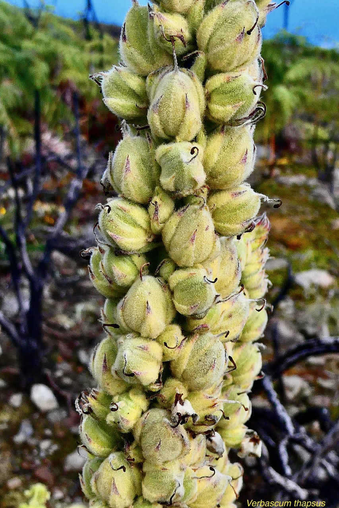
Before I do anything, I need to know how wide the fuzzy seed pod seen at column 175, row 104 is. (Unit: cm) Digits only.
0.7
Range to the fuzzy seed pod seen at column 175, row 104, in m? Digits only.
0.090
